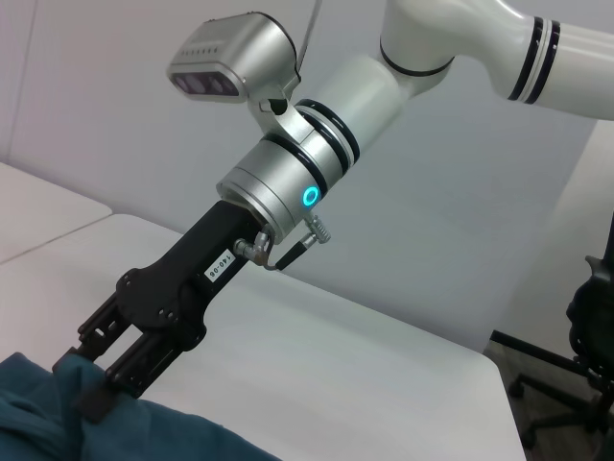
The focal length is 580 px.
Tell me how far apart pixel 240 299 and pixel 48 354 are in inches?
10.46

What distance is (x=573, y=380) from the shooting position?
254.3cm

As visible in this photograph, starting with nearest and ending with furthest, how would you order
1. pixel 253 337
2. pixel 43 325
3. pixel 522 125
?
pixel 43 325 → pixel 253 337 → pixel 522 125

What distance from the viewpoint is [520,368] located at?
2484mm

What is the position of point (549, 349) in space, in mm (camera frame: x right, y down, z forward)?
(1076, 496, 2552)

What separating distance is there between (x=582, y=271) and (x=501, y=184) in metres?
1.897

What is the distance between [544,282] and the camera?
2.487 metres

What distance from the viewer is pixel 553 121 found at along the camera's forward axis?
0.750 meters

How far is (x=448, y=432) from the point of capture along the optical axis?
0.607 metres

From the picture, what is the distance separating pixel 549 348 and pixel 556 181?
6.620 feet

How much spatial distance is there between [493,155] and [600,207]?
6.001 feet

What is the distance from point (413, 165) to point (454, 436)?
0.356 meters

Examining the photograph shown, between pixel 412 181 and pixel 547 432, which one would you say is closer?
pixel 412 181

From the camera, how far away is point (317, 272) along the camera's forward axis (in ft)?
2.815

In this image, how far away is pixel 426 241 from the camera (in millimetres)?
819

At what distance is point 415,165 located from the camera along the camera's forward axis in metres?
0.793

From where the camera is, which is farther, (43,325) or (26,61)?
(26,61)

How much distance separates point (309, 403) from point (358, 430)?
5.3 centimetres

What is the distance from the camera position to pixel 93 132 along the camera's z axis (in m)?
0.864

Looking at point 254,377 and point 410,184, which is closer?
point 254,377

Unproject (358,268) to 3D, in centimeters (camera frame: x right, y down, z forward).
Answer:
(8.4, 4.9, 84.6)

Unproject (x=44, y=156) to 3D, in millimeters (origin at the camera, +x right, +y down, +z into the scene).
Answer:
(-385, -118, 888)

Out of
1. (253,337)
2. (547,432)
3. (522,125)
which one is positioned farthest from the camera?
(547,432)
